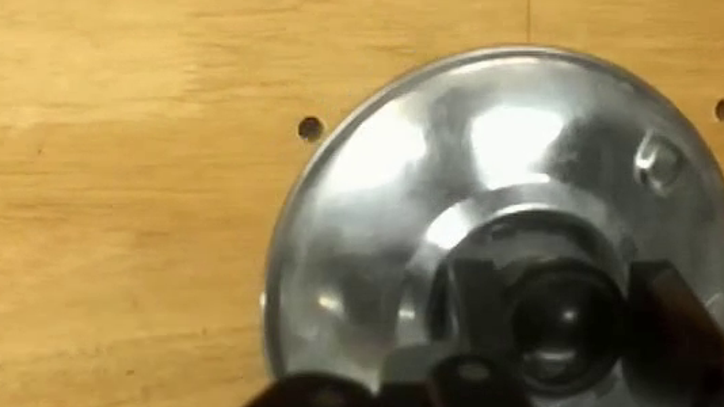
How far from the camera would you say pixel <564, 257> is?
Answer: ~17.1 cm.
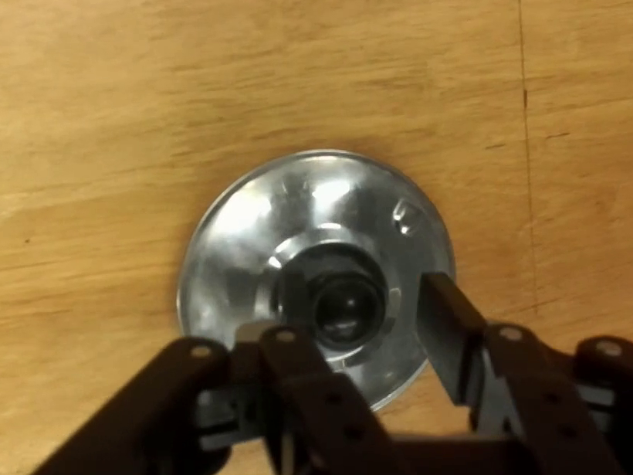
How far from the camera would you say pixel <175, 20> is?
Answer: ~17.6 cm.
